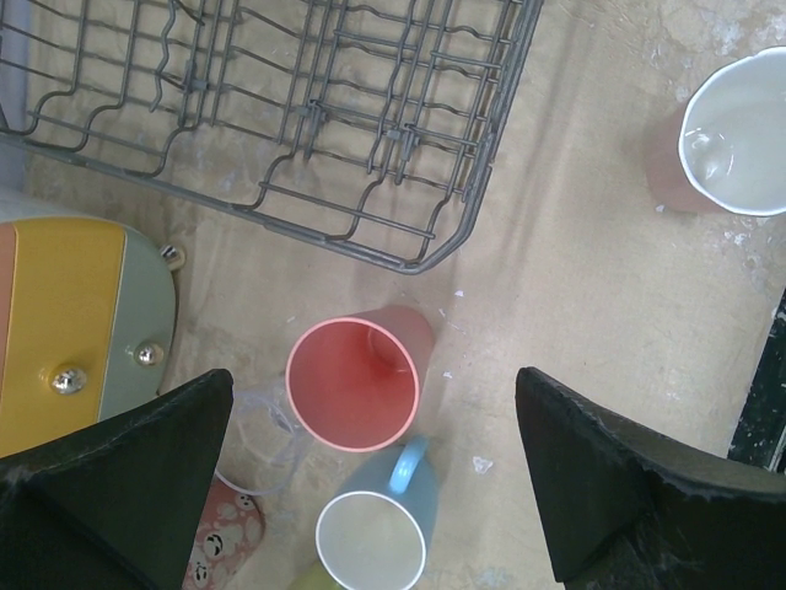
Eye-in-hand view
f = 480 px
> Measure the gap from the fingertips to the dish rack at x=337, y=123.
312 mm
> Which is nearer the gripper, the pink mug at x=356, y=369 or the light blue mug at x=375, y=529?
The pink mug
